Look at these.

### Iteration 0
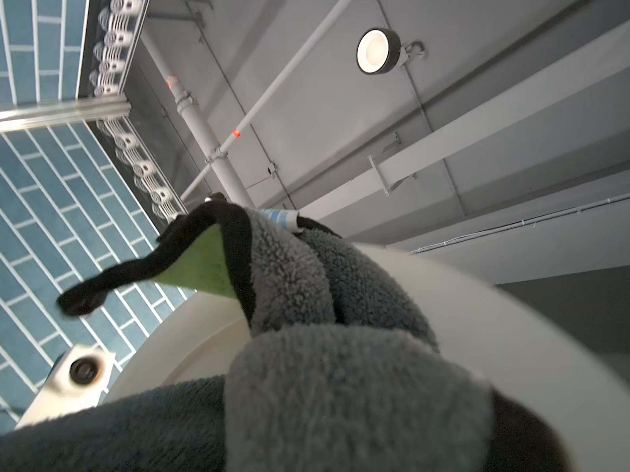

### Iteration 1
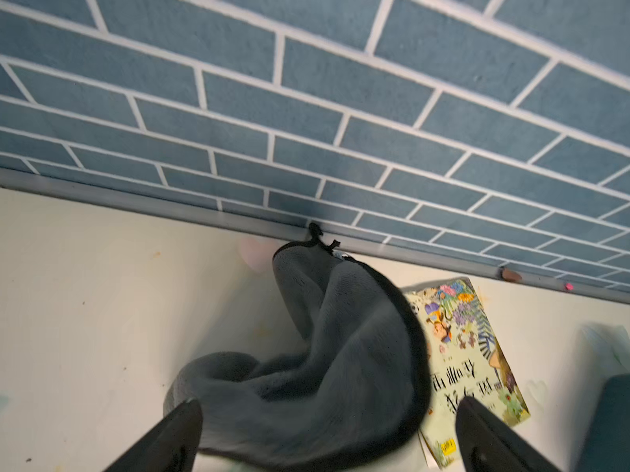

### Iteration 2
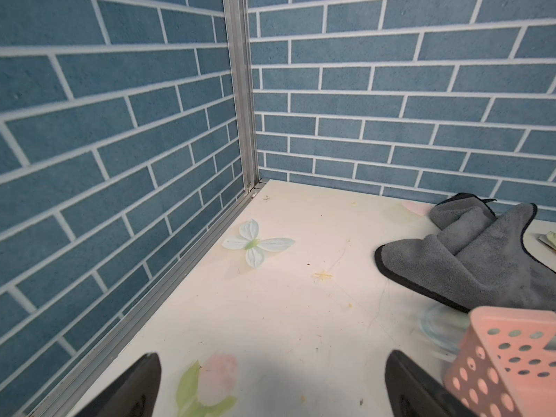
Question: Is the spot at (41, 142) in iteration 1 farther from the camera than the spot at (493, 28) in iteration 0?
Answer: No.

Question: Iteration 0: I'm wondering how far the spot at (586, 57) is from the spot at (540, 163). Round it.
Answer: 0.6 m.

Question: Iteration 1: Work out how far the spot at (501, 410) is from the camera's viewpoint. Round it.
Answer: 0.3 m.

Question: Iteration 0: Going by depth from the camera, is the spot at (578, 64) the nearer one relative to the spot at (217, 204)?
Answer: No.

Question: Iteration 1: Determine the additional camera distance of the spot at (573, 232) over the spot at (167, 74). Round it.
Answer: 0.1 m.

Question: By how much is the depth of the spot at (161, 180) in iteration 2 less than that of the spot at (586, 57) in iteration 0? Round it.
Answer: 0.8 m.

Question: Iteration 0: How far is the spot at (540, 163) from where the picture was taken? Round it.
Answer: 1.7 m.

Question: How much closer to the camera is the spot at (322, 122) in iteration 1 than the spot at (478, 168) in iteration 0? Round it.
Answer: 1.6 m.

